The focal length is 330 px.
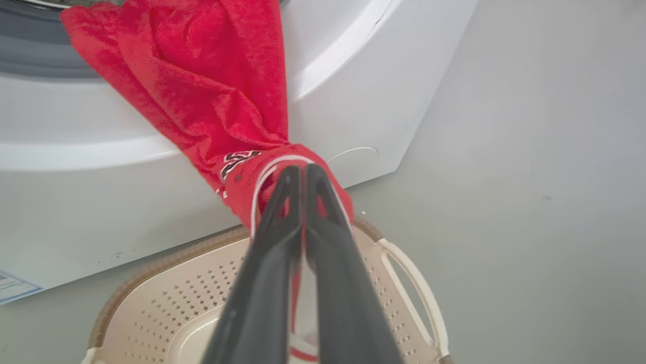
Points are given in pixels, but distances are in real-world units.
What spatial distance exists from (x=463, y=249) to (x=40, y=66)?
1.808 feet

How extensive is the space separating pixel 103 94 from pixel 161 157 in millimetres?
77

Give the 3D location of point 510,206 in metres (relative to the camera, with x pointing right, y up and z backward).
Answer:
(0.316, -0.041, -0.579)

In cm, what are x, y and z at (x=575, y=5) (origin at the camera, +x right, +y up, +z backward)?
(75.9, 53.0, -96.8)

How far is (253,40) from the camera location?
24.0cm

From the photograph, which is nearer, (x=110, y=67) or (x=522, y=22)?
(x=110, y=67)

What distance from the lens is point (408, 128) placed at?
453 mm

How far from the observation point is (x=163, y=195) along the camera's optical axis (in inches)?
14.28

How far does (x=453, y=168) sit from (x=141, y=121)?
0.514 metres

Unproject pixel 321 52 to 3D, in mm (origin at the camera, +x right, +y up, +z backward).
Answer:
(-2, 120, -305)

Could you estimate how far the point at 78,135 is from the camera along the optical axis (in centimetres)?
27.5

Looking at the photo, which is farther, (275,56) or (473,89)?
(473,89)

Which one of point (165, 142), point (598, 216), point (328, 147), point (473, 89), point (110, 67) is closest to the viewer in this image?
point (110, 67)

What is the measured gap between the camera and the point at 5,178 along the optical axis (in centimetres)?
25.8

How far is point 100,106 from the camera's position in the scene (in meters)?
0.263

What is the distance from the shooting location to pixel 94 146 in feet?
0.941

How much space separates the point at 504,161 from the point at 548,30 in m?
0.525

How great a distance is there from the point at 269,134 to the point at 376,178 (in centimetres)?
33.6

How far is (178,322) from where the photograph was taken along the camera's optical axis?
0.419 meters

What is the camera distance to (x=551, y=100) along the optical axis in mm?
730

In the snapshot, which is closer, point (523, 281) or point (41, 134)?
point (41, 134)

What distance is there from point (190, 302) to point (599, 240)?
2.048 feet

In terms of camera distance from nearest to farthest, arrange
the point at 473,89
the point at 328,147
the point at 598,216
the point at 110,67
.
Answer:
1. the point at 110,67
2. the point at 328,147
3. the point at 598,216
4. the point at 473,89
